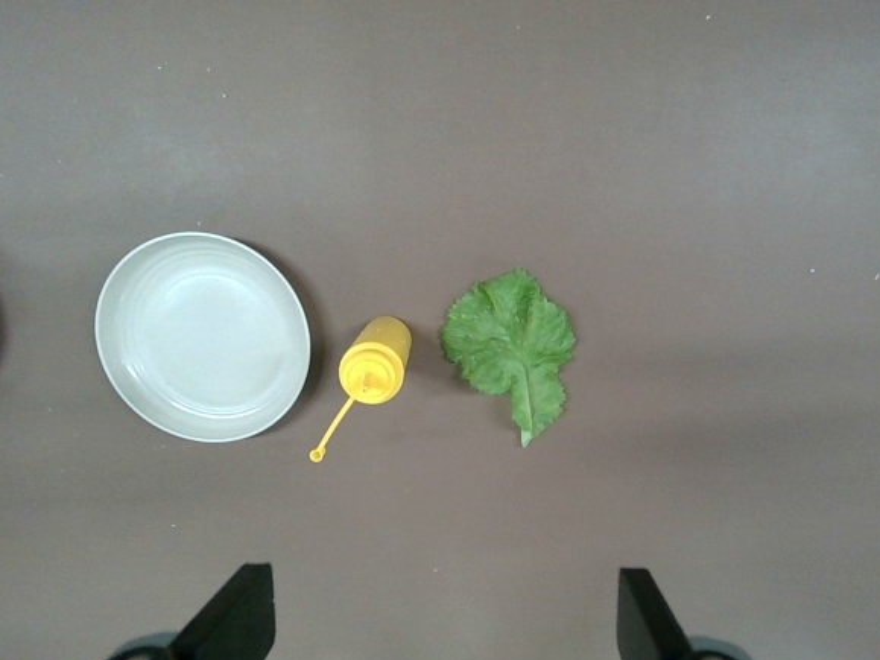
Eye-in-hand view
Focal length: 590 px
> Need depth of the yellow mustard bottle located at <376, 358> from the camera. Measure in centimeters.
42.9 centimeters.
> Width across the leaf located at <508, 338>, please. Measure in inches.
5.4 inches.
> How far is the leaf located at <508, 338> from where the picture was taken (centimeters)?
54.4 centimeters.
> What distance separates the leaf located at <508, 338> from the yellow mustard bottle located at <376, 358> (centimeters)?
15.3 centimeters.
